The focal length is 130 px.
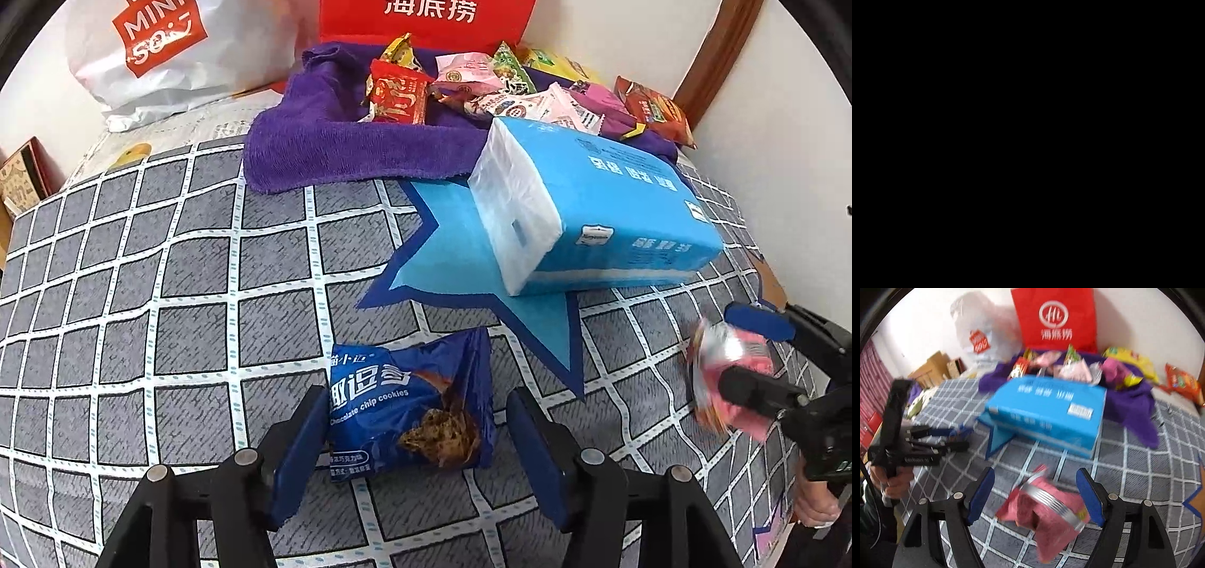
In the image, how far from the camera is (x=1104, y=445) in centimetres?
16.7

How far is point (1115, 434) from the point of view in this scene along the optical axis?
0.174m

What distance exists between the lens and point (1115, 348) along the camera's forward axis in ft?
0.922

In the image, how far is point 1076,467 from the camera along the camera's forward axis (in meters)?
0.156

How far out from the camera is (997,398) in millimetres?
177

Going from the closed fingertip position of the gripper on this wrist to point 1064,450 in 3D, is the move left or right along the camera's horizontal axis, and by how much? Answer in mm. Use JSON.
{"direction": "right", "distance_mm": 39}

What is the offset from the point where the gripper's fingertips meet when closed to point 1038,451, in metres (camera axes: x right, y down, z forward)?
(0.004, -0.014, 0.051)

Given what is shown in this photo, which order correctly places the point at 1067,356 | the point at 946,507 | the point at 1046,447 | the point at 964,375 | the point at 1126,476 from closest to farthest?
the point at 946,507
the point at 1126,476
the point at 1046,447
the point at 1067,356
the point at 964,375

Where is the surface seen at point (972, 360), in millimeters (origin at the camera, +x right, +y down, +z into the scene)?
(-258, -309, 446)

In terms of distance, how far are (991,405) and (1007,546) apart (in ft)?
0.588

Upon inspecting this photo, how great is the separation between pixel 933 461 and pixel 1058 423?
0.516 feet

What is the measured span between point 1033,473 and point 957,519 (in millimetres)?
119

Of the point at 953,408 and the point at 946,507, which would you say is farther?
the point at 953,408

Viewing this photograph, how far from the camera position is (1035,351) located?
0.359m

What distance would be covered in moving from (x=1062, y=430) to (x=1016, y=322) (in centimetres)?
48.1

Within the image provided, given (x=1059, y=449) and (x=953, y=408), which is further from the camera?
(x=953, y=408)

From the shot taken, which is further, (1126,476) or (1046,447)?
(1046,447)

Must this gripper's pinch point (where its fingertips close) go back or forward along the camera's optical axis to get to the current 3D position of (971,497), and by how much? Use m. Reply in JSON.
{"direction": "back", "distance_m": 0.062}

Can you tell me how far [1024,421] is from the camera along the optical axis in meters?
0.159

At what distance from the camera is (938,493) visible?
15.4 centimetres

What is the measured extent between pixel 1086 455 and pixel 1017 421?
96 mm

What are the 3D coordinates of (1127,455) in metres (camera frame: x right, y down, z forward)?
(0.127, 0.029, 0.148)

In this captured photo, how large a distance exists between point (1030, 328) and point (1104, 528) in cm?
45.4

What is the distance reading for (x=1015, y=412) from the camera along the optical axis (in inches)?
6.15

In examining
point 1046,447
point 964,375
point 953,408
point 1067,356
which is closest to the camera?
point 1046,447

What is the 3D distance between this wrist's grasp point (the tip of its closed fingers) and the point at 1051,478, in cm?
3.5

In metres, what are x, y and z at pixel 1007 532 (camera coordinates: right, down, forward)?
(-0.030, 0.104, 0.112)
